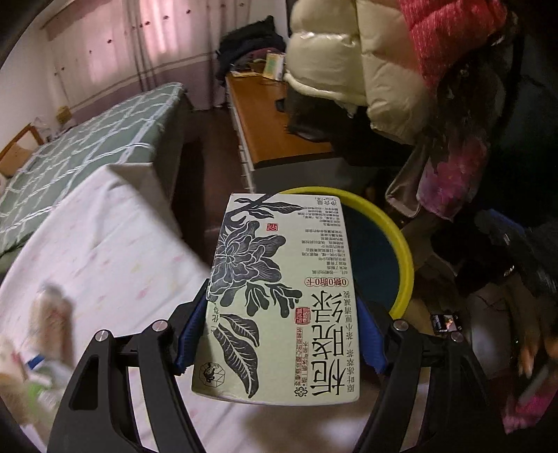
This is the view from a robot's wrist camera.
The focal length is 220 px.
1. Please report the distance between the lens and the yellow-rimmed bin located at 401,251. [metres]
It's about 0.249 m away.
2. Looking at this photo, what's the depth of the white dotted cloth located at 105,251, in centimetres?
That's 19.3 cm.
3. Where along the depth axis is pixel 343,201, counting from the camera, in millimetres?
I'd say 313 mm.
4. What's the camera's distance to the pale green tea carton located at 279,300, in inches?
Estimated at 3.6 in.
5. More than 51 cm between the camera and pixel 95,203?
No
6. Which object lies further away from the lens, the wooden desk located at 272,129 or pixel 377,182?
The wooden desk located at 272,129 is deeper.
